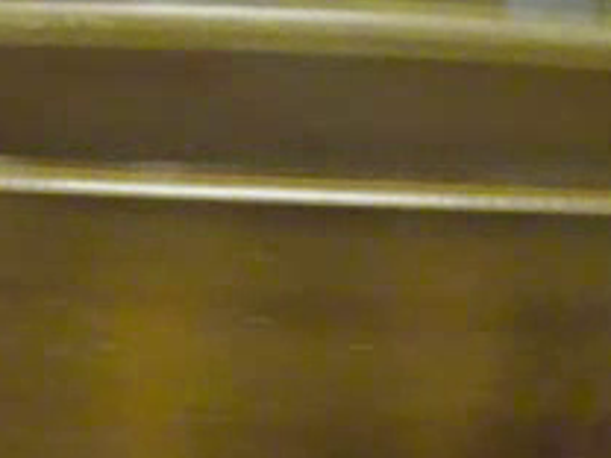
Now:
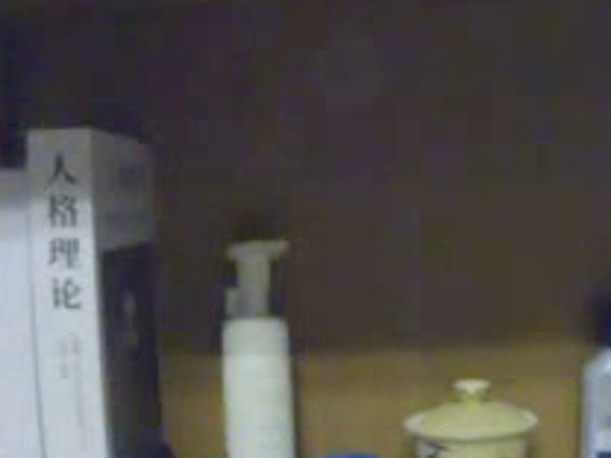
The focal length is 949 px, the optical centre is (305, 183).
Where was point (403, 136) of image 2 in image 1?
out of view
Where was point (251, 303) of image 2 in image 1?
out of view
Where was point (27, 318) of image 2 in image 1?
out of view
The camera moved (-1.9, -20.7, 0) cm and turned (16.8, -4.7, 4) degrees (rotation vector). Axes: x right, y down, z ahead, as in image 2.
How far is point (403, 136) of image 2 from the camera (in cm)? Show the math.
In image 1: out of view, so can't triangulate
Depth by eye ≈ 61.6 cm
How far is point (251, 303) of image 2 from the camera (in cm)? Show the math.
In image 1: out of view, so can't triangulate
Depth by eye ≈ 59.5 cm
